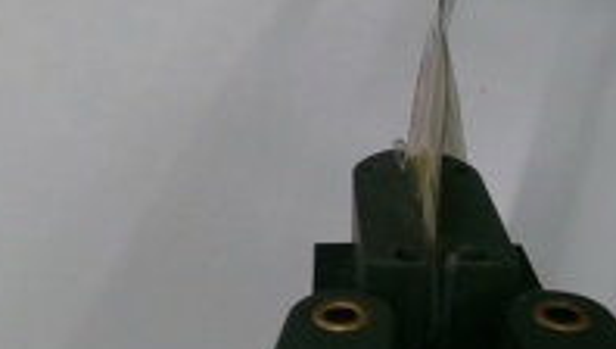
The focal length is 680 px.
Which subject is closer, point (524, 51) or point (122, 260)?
point (122, 260)

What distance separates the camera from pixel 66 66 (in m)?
0.39

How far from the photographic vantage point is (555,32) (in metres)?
0.35

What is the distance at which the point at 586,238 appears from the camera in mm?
288

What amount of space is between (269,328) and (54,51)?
218 millimetres

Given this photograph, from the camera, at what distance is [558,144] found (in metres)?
0.32

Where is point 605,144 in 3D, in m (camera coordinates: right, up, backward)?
(0.141, 0.014, -0.313)

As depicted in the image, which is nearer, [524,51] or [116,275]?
[116,275]

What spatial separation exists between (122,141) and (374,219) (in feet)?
0.93

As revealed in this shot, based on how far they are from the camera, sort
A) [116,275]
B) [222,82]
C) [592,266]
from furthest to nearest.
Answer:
[222,82] → [116,275] → [592,266]

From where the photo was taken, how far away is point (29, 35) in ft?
1.33

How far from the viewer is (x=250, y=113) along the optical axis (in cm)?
35.2

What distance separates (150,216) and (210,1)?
0.14 meters

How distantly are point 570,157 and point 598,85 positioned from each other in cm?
4.7

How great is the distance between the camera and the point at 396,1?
1.253ft

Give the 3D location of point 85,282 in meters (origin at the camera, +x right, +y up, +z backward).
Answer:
(-0.101, -0.049, -0.312)

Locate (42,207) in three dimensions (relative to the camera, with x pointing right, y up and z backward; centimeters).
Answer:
(-13.1, -1.6, -33.8)

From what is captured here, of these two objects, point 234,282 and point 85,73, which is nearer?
point 234,282

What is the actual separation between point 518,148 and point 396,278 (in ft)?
0.84

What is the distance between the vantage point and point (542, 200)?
30.1 centimetres

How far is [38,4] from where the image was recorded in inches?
16.56

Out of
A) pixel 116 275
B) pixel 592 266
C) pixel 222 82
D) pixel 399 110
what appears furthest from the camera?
pixel 222 82

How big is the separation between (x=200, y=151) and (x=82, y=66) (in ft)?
0.33
